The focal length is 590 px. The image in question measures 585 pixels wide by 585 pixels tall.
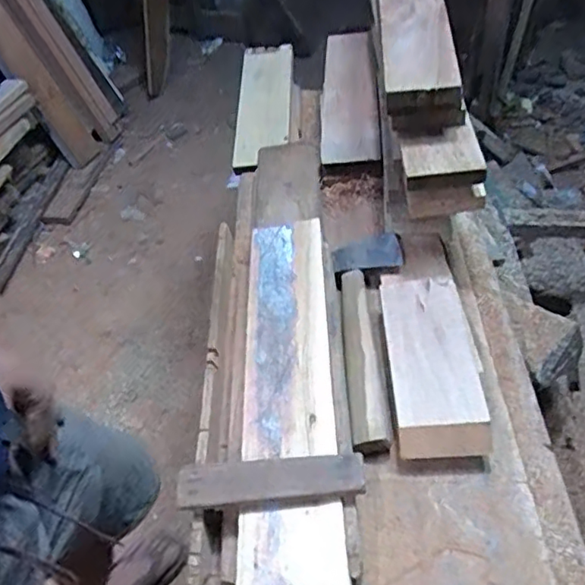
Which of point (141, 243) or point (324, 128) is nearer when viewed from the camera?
point (324, 128)

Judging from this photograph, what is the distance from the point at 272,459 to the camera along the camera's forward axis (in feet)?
2.068

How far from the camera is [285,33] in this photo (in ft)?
8.872

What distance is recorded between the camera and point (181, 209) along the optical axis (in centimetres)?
214.5

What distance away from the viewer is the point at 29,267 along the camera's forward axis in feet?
6.668

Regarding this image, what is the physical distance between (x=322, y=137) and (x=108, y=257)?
1.108 m

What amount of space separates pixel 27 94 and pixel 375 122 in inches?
58.82

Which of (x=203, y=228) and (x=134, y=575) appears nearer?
(x=134, y=575)

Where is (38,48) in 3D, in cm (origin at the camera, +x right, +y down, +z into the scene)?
(-92.6, -89.0, 216.3)

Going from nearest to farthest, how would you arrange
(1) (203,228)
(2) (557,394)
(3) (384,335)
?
(3) (384,335) < (2) (557,394) < (1) (203,228)

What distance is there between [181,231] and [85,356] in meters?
0.534

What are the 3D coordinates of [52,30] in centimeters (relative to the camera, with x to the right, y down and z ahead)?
(-91.8, -100.2, 227.3)

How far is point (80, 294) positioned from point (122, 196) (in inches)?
18.49

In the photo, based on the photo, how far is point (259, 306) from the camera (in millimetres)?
812

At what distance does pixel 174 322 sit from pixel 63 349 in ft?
1.091

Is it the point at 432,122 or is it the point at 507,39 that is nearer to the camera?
the point at 432,122

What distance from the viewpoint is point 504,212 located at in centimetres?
128.6

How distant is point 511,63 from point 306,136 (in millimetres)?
1311

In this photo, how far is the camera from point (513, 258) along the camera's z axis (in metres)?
1.185

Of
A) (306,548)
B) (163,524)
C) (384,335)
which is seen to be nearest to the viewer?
(306,548)

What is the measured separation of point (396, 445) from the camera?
28.20 inches

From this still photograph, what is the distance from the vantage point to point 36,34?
2.186 metres

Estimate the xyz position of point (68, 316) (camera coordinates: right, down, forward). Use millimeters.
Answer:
(-713, 75, 1891)
